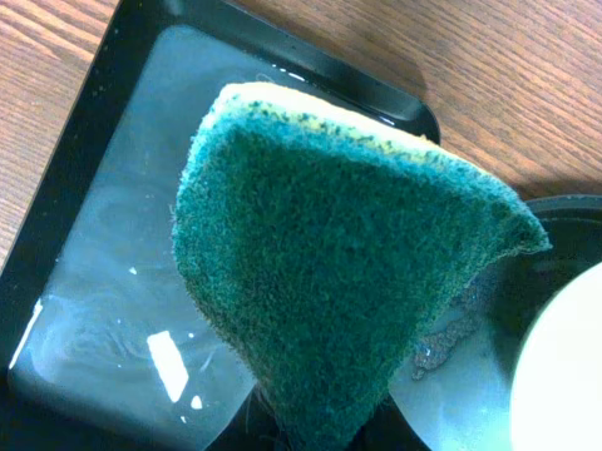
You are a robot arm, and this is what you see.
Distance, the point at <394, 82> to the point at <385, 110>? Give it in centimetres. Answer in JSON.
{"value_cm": 2.7}
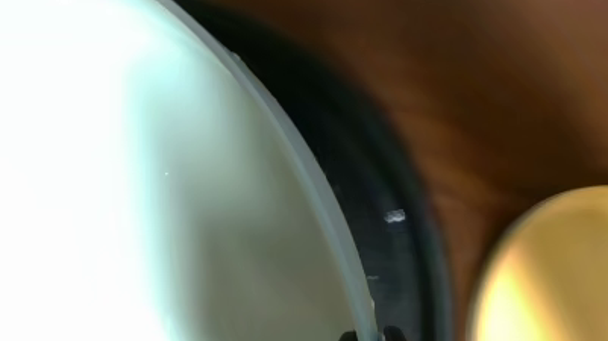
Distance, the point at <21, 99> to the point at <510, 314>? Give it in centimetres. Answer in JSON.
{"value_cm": 27.3}
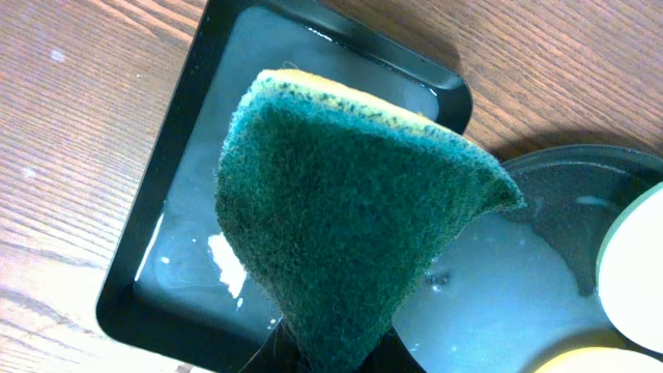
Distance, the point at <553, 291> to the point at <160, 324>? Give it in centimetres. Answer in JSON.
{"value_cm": 34.7}
